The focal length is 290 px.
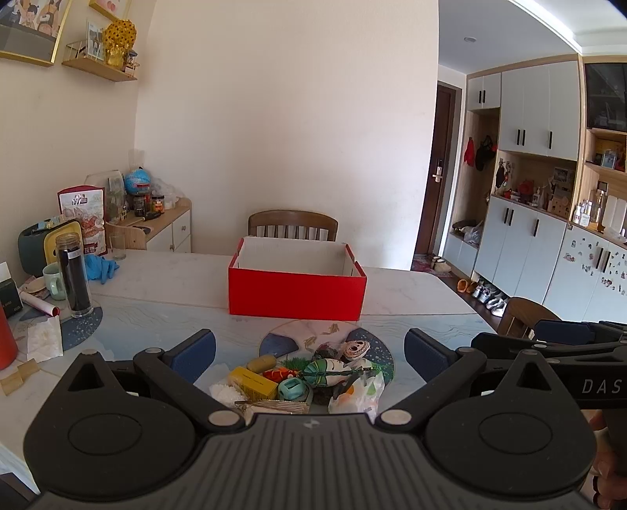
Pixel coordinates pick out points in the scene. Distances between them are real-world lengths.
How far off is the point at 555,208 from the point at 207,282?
2.62 meters

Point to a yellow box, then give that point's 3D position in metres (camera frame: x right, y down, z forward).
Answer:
[253, 381], at (-0.079, 0.171, 0.391)

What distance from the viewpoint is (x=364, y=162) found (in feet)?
4.88

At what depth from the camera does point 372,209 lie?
5.225 ft

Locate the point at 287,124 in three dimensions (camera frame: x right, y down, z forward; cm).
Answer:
(-10.8, -69.6, 137.3)

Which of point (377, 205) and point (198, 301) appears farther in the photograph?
point (377, 205)

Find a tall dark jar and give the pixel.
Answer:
(75,275)

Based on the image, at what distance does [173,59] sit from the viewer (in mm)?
1152

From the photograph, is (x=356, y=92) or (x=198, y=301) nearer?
(x=198, y=301)

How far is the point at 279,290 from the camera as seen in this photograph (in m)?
0.58

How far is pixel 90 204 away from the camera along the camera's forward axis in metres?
0.72

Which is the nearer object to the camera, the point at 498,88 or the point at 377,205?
the point at 377,205

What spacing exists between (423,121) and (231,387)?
160.2 cm

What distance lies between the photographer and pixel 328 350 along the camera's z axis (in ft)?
1.53

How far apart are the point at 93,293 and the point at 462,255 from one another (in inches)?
127.39

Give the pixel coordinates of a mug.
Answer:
(55, 281)

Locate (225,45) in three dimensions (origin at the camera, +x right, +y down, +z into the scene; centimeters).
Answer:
(-42.7, -111.4, 116.6)

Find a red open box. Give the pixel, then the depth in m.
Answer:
[297, 296], 0.592 m

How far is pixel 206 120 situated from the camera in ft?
4.31

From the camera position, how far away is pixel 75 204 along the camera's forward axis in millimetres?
689

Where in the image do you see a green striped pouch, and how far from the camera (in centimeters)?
(327,371), 37.6 centimeters

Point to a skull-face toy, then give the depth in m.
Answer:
[355, 348], 0.492 m

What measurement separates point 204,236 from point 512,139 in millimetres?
2690
